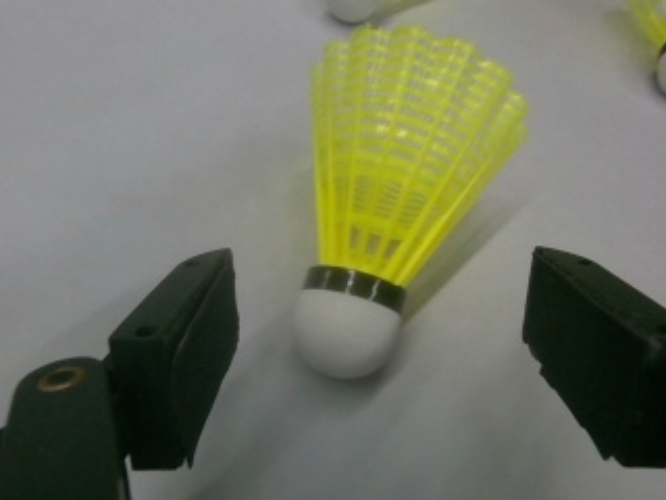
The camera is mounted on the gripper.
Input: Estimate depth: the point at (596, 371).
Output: ~74 mm
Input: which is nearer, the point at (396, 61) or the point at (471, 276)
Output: The point at (396, 61)
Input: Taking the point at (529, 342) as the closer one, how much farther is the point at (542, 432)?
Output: ~23 mm
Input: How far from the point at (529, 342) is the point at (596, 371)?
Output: ~22 mm
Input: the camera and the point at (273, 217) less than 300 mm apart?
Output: Yes
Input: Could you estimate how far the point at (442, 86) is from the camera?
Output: ~108 mm
